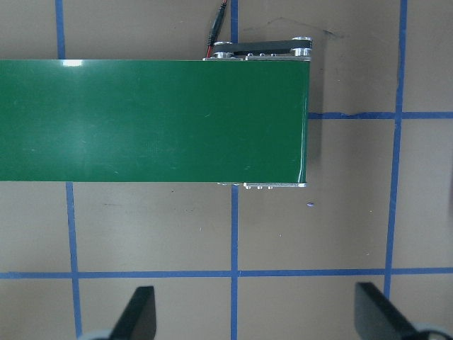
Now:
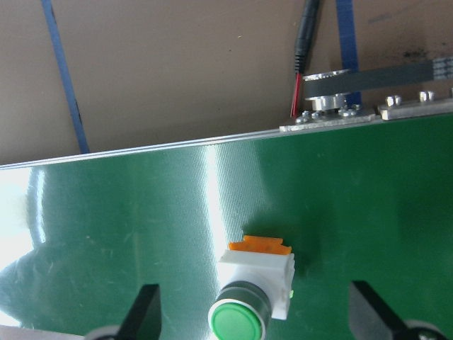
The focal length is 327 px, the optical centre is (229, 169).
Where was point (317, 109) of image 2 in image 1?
[218, 57]
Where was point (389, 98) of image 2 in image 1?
[248, 54]
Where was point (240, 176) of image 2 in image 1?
[180, 79]
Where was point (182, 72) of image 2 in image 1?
[145, 33]
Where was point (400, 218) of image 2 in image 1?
[249, 104]
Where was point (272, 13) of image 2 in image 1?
[200, 14]
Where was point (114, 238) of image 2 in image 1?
[96, 111]
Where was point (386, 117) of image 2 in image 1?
[246, 59]
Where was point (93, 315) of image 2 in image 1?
[66, 164]
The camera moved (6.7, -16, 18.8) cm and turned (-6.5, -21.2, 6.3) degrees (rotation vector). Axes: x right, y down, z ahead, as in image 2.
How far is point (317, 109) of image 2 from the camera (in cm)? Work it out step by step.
In image 1: (218, 57)
Lens distortion: small
Without the rotation = (218, 57) rotated by (6.5, 21.2, -6.3) degrees = (330, 1)
Shift in y = 1 - 109 = -108 px
Pixels from centre = 1 - 169 = -168 px
Depth = (focal length * move down - pixels from centre * move ahead) / shift = (327 * (-16) - (-168) * 18.8) / (-108) = (-5232 - (-3158.4)) / (-108) = -2073.6 / (-108) = 19.2 cm
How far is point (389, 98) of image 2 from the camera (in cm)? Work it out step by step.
In image 1: (248, 54)
Lens distortion: small
Without the rotation = (248, 54) rotated by (6.5, 21.2, -6.3) degrees = (365, -12)
Shift in y = -12 - 98 = -110 px
Pixels from centre = -12 - 169 = -181 px
Depth = (focal length * move down - pixels from centre * move ahead) / shift = (327 * (-16) - (-181) * 18.8) / (-110) = (-5232 - (-3402.8)) / (-110) = -1829.2 / (-110) = 16.6 cm
